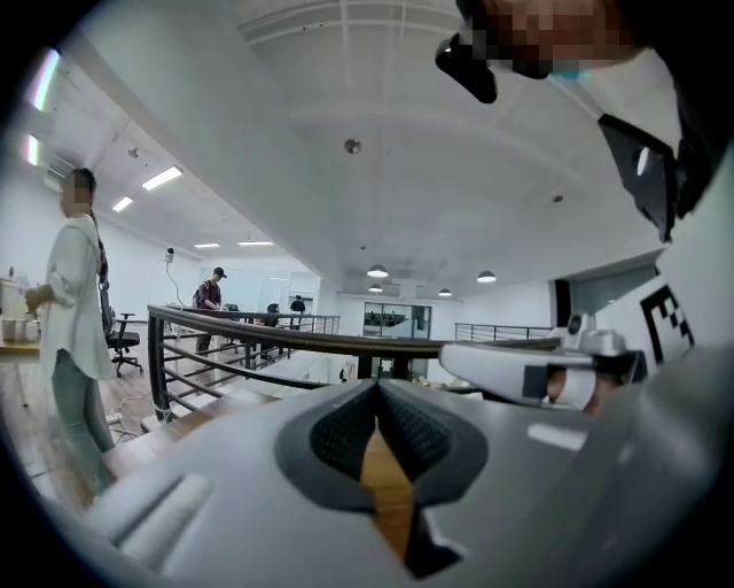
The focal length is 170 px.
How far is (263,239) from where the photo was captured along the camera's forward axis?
3827 millimetres

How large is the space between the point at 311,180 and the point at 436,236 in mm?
2890

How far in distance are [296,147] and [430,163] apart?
1.894 meters

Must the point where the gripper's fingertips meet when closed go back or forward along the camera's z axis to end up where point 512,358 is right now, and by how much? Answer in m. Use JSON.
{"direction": "back", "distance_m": 0.025}

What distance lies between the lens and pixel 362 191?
9.104ft

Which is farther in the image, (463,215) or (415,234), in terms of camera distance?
(415,234)

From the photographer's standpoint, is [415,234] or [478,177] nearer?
[478,177]

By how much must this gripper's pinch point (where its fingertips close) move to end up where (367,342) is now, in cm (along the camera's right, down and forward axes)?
(-1.6, 14.9, 57.7)

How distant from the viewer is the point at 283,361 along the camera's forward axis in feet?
8.913

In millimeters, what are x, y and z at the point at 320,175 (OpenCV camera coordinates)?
(-803, -1940, 2464)

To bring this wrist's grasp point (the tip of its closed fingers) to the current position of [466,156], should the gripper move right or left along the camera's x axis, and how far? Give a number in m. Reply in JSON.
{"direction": "right", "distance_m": 1.327}

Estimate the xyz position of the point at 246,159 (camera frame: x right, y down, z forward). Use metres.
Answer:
(-1.212, -1.319, 1.226)

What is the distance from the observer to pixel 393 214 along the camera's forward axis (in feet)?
10.796

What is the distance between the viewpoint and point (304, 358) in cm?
323.4

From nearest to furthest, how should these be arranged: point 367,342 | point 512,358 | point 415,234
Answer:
1. point 512,358
2. point 367,342
3. point 415,234

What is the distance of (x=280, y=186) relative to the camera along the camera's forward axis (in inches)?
73.85

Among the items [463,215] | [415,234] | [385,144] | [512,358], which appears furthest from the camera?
[415,234]

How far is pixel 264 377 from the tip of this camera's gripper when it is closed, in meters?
0.817

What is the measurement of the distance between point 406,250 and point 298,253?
2.893m

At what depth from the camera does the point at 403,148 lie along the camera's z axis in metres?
1.914

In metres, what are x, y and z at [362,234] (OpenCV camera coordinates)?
(-0.159, -1.426, 4.094)

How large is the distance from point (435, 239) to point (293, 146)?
3.455 meters

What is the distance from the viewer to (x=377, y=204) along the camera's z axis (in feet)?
10.087

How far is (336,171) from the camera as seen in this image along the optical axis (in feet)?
7.859

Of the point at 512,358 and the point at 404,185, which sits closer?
the point at 512,358

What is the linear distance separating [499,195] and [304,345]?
3.555 m

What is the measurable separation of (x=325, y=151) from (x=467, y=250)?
13.133 feet
